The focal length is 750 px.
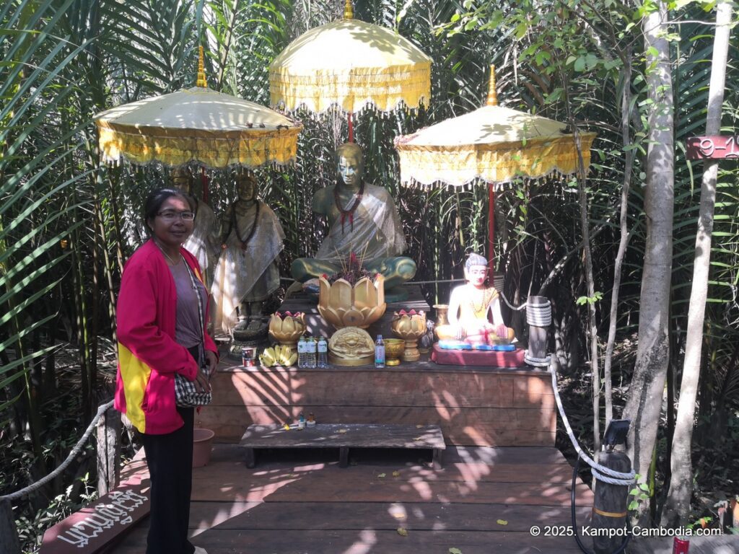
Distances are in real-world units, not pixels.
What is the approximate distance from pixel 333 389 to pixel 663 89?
2723mm

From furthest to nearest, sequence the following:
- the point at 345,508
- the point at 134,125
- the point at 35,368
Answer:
the point at 35,368 > the point at 134,125 > the point at 345,508

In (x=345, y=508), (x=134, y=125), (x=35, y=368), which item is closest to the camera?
(x=345, y=508)

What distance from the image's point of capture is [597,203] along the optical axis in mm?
6547

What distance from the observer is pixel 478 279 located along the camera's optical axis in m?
5.05

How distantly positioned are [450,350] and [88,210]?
2.87m

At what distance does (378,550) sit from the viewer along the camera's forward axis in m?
3.58

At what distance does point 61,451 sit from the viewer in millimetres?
6051

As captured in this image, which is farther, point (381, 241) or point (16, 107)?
point (381, 241)

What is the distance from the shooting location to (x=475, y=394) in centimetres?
491

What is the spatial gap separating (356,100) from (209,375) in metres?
2.75

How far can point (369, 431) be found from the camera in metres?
4.73

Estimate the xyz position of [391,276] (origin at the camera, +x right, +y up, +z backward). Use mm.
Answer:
(174, 3, -5887)

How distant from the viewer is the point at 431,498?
4.11m

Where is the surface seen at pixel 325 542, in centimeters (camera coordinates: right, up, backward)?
(-21, -131, -366)

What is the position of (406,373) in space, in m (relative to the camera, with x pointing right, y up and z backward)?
(0.25, -0.64, -4.95)

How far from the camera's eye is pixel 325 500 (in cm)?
410

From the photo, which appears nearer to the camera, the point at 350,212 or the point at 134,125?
the point at 134,125

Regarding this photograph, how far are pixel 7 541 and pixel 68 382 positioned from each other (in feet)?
12.8

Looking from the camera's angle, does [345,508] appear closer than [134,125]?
Yes

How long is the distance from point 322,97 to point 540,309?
7.24ft

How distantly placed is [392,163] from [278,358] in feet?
9.76

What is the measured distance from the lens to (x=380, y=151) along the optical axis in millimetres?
7277
